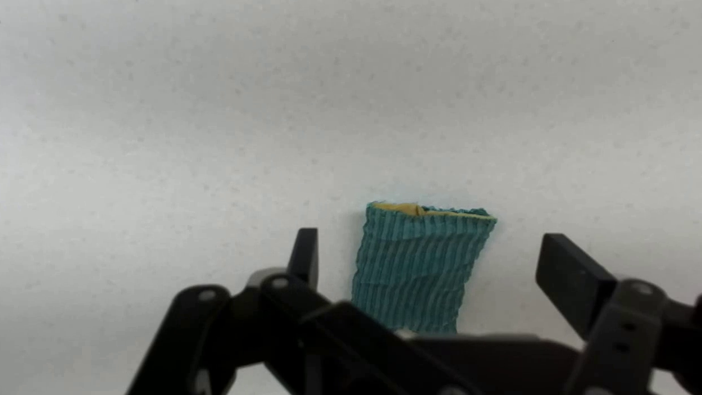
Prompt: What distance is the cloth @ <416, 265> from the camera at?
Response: Estimated at 26.9 centimeters.

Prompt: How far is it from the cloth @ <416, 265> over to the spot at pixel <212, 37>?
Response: Somewhere around 19.0 centimeters.

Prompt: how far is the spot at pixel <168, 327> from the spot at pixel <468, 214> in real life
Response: roughly 20.1 centimeters

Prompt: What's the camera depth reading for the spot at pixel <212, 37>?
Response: The depth is 25.0 centimeters.

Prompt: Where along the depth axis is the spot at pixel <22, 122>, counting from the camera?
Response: It's roughly 27.1 centimeters from the lens.

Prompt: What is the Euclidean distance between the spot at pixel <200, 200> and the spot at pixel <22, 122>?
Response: I'd say 12.3 centimeters.

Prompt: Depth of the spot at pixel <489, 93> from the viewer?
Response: Looks like 25.5 centimeters.

